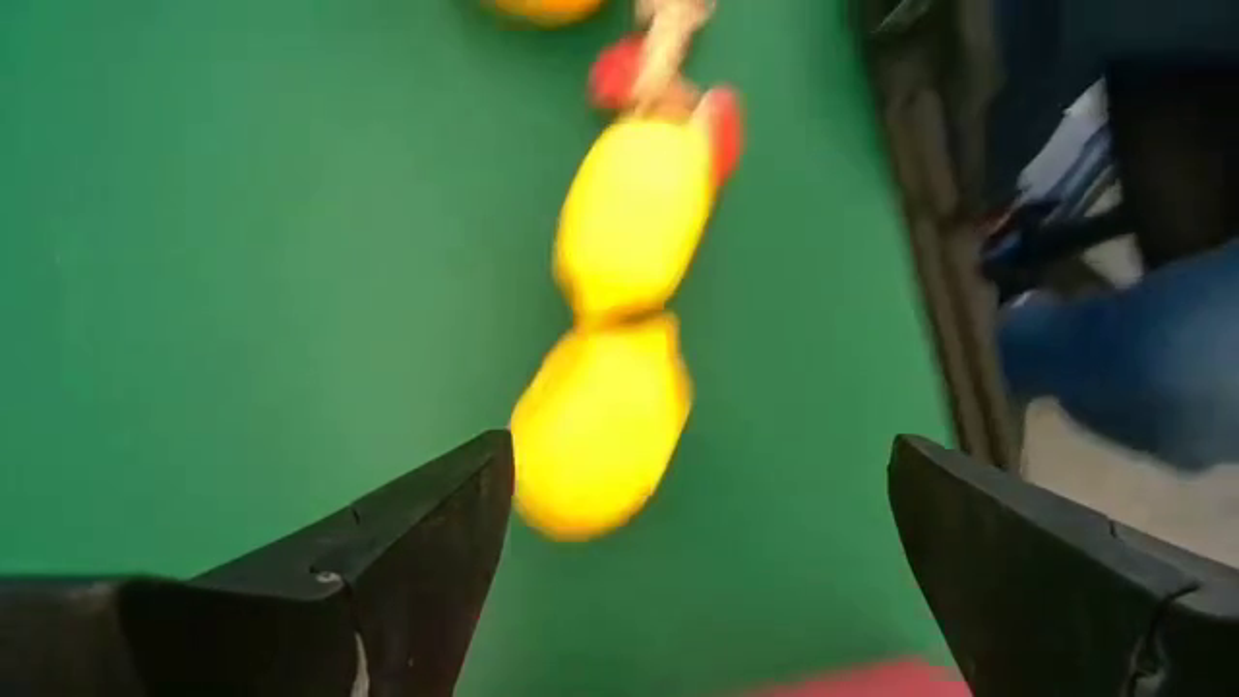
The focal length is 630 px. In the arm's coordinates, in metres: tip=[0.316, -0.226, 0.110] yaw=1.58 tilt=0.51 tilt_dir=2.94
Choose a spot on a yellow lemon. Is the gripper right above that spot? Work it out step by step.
Yellow lemon: pixel (601, 415)
Where the gripper would land: (631, 460)
Gap right in the picture ≈ -0.009 m
Gap up in the picture ≈ 0.012 m
Picture right, in the arm's axes = (cos(yaw), sin(yaw)) = (cos(1.58), sin(1.58)) = (-0.009, 1.000)
Picture up, in the arm's axes = (-sin(yaw), cos(yaw)) = (-1.000, -0.009)
Move = gap right · picture right + gap up · picture up = -0.009 · (-0.009, 1.000) + 0.012 · (-1.000, -0.009) = (-0.012, -0.009) m
New position = tip + move = (0.316, -0.226) + (-0.012, -0.009) = (0.304, -0.235) m
Length of the move = √((-0.012)² + (-0.009)²) = 0.015 m
Lined up (within 0.02 m)? 0.015 < 0.02, so yes
